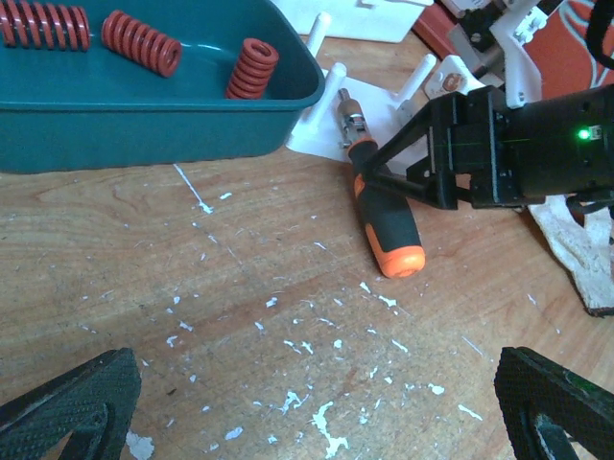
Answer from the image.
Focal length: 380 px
Q: wrist view, how much up or down to line the jaws with the teal bin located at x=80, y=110, in centimetres? Answer in a sentence.
A: I'd say 4.8 centimetres up.
Q: Sideways, where's the teal bin compared to the fingertips, in centimetres? Tell me briefly.
A: Roughly 11.9 centimetres left.
Q: Along the tool's pointing axis, how far past the tip is the teal bin, in centimetres? Tell me briefly.
A: About 12.1 centimetres along the axis.
Q: Along the gripper's axis, how far is the screwdriver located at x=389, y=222 ahead of the jaws, in centimetres? Tell me briefly.
A: The screwdriver: 18.0 centimetres.
Q: Which way to the screwdriver from the tool tip, left or right? Answer in a sentence.
A: I'd say right.
